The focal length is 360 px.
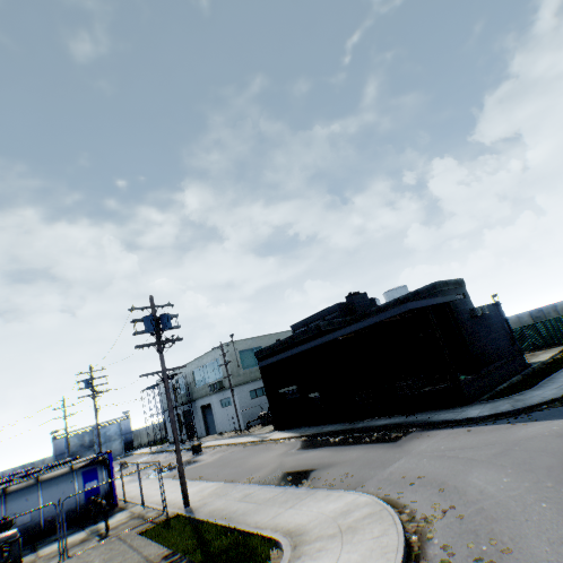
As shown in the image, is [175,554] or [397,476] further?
[397,476]

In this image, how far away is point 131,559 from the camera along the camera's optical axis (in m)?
10.8

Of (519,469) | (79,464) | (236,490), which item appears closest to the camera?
(519,469)

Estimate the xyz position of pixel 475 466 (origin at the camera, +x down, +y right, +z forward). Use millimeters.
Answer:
(5782, 6069, 11313)

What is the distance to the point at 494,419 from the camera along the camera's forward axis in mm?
15580

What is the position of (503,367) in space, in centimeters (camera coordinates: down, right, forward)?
(551, 1406, 2254)

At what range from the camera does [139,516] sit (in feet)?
58.5

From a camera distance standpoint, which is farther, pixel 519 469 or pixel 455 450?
pixel 455 450

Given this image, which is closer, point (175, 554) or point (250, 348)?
point (175, 554)

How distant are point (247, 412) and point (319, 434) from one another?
19.7m

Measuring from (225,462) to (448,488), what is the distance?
19.1 m

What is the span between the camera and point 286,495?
45.2 ft

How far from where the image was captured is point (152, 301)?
19.2 metres

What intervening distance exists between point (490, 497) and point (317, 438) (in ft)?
53.8

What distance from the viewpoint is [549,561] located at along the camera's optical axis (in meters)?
6.26

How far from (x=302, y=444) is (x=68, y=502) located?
13.3 m

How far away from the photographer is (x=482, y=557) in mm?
6930

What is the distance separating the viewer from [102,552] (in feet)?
40.5

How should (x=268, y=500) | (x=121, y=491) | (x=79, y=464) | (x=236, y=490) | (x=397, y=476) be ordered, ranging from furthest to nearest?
1. (x=121, y=491)
2. (x=79, y=464)
3. (x=236, y=490)
4. (x=268, y=500)
5. (x=397, y=476)

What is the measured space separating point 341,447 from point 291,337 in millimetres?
11535

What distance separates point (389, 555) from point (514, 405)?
11.8 metres

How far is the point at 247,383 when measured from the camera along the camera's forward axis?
144 feet

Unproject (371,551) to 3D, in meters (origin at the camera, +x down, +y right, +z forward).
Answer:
(5.87, 1.98, 8.07)
